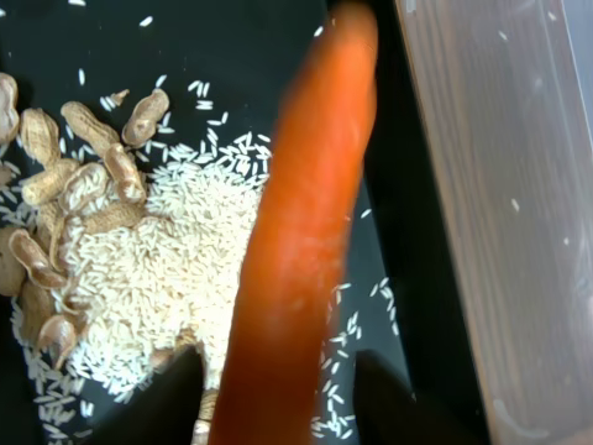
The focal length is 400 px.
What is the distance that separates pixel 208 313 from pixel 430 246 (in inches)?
4.05

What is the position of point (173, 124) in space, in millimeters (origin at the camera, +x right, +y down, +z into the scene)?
(-55, -44, 177)

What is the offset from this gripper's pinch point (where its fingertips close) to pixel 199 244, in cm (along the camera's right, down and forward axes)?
(-3.8, -2.4, 8.2)

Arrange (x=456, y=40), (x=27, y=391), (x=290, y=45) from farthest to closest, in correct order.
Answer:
1. (x=456, y=40)
2. (x=290, y=45)
3. (x=27, y=391)

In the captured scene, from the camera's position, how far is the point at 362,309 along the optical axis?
0.201 m

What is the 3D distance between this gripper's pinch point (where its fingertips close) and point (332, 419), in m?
0.118

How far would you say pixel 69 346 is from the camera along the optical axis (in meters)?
0.160

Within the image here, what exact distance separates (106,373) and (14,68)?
134mm

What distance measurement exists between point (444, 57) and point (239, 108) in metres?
0.121

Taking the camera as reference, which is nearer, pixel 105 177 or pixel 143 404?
pixel 143 404

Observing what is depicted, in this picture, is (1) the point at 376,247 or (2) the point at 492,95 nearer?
(1) the point at 376,247

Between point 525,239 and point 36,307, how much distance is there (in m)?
0.250

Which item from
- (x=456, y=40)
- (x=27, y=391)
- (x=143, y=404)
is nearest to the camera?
(x=143, y=404)

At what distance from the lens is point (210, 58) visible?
0.603 feet

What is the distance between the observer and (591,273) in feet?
0.810

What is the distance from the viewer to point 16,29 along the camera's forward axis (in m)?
0.162

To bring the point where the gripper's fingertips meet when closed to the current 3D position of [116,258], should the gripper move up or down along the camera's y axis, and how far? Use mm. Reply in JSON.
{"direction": "up", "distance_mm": 19}

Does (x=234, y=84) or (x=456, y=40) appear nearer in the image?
(x=234, y=84)

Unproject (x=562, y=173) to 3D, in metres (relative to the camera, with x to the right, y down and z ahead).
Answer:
(0.158, -0.029, 0.244)

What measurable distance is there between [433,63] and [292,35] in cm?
8.1

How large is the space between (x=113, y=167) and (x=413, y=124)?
0.128 metres

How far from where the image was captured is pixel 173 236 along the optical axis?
6.82 inches

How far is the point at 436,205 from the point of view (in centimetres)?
17.3

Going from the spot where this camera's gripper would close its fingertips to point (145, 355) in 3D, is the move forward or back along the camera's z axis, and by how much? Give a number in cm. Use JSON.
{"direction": "forward", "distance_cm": 7.4}

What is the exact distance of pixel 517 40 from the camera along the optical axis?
0.239 meters

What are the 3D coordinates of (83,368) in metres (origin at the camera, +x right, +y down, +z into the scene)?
(-0.089, 0.061, 0.163)

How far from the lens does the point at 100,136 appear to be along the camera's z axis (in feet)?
0.528
